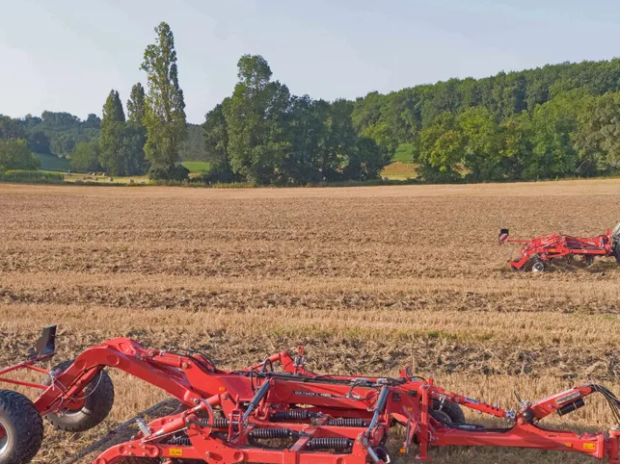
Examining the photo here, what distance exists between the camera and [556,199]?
41.7 metres

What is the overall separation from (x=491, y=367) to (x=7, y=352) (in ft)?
18.3

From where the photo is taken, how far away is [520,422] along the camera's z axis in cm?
524

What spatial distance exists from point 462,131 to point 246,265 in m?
49.7

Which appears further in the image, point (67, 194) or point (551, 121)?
point (551, 121)

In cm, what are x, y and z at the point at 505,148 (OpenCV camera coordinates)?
(1527, -649, 6295)

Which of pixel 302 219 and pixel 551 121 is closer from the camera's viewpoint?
pixel 302 219

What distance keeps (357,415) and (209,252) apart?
1456cm

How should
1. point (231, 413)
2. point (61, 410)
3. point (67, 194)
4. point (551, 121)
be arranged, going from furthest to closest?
1. point (551, 121)
2. point (67, 194)
3. point (61, 410)
4. point (231, 413)

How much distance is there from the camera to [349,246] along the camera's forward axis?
809 inches

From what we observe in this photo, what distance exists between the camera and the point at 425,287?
13.9m

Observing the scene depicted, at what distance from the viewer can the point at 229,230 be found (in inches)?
991

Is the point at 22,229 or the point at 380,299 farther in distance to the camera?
the point at 22,229

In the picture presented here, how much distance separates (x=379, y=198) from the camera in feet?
149

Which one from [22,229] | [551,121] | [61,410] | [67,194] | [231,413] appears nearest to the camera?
[231,413]

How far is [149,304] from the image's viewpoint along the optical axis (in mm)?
12970

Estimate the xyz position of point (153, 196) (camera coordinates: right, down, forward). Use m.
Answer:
(-8.94, -1.99, 48.11)

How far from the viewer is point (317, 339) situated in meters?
10.1

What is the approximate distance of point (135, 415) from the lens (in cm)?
652

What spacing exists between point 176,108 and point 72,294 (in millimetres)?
55097

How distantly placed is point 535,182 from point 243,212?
30812 mm

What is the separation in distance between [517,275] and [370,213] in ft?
61.5

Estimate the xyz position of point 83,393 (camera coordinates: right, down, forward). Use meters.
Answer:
(-1.63, 1.17, 5.96)
